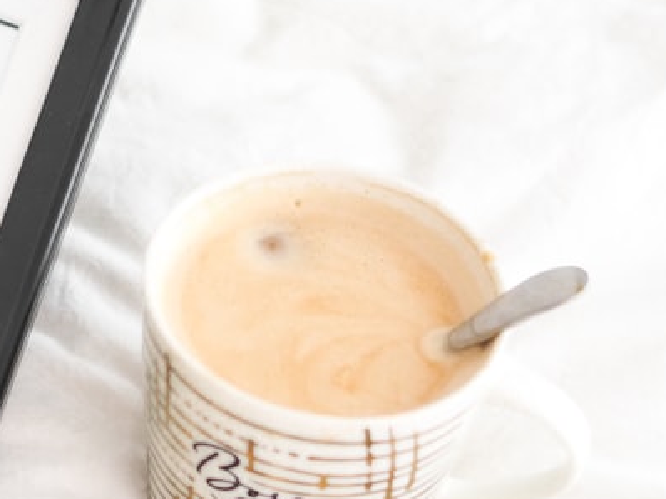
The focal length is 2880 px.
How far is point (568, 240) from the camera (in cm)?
82.7
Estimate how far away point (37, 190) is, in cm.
76.4
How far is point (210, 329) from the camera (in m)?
0.718
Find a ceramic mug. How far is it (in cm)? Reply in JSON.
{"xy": [328, 461], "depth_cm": 69.1}
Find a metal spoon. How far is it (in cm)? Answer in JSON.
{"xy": [512, 308], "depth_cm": 69.2}
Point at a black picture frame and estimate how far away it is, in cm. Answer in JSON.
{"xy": [15, 226], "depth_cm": 76.2}
